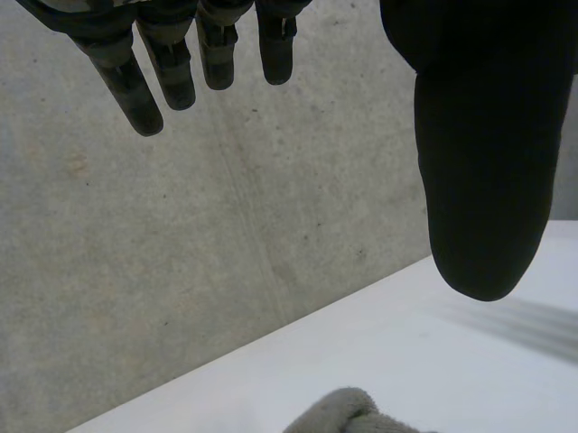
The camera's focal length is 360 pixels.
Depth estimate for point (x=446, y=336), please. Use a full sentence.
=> In camera coordinates, point (x=446, y=336) has a depth of 22.0 in.
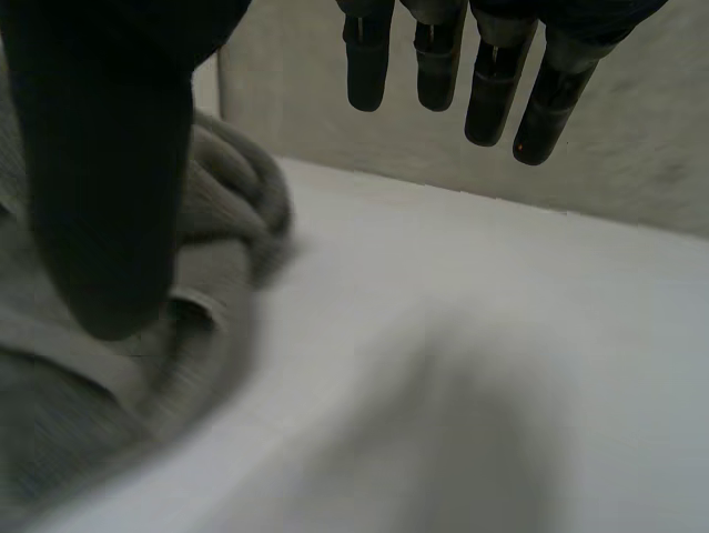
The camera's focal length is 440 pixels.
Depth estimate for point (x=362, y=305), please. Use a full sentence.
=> In camera coordinates, point (x=362, y=305) has a depth of 15.5 in.
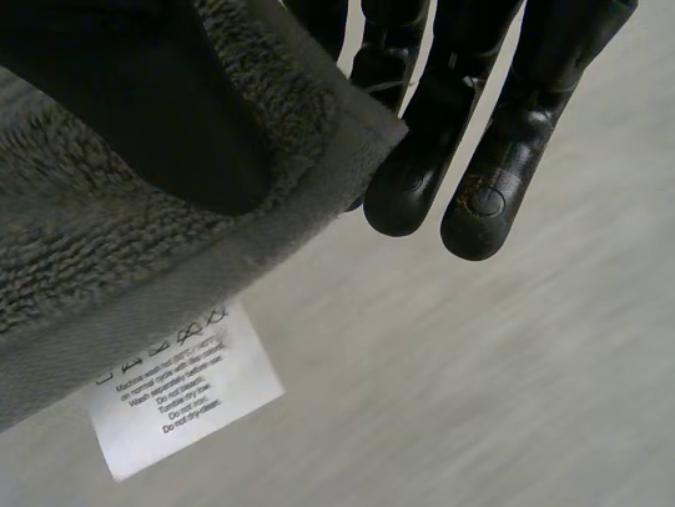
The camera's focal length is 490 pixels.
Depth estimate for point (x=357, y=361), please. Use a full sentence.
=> In camera coordinates, point (x=357, y=361) has a depth of 23.1 in.
